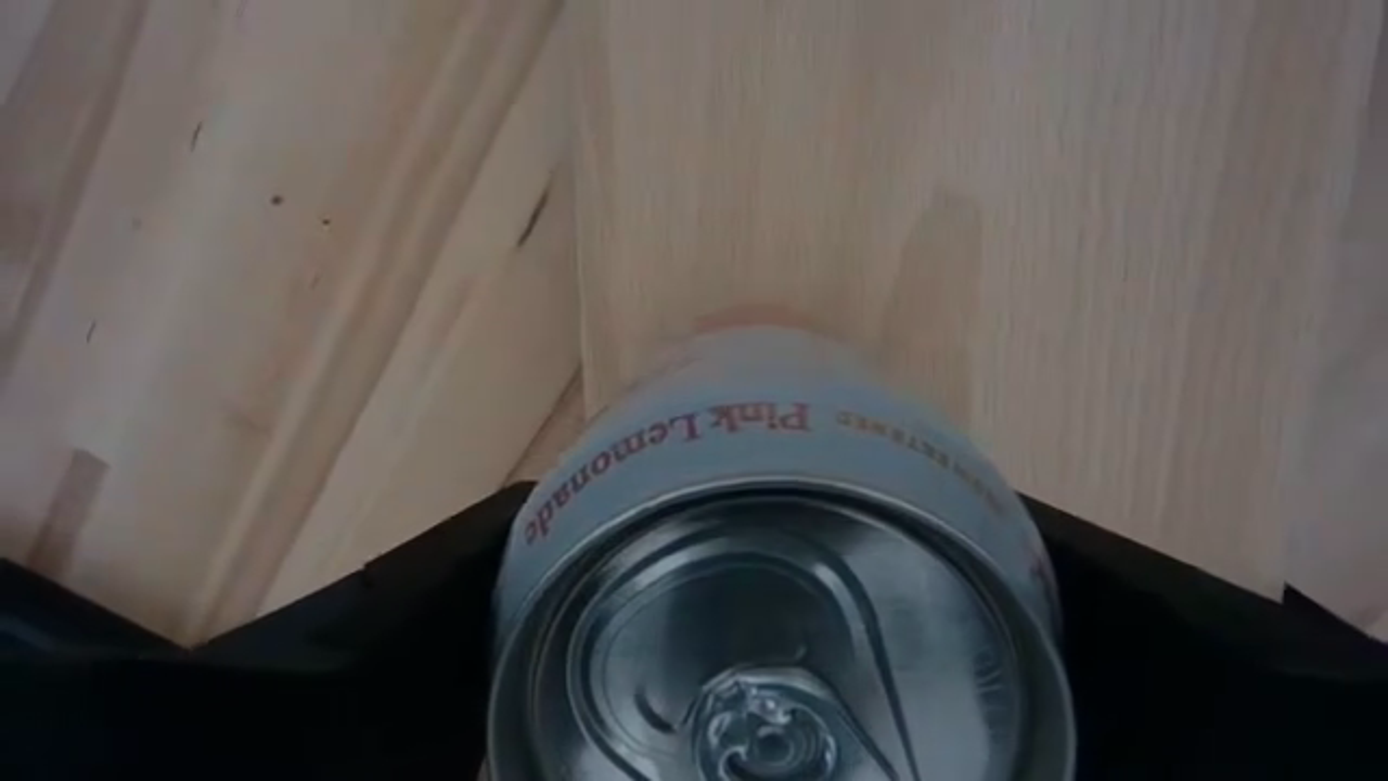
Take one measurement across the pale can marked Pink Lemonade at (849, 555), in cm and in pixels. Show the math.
Real size ≈ 6.4 cm
Opposite edges: (504, 555), (1048, 555)
Apparent size = 1048 − 504 = 544 px
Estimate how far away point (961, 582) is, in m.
0.075
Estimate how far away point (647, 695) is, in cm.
7.8
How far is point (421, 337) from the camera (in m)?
0.236
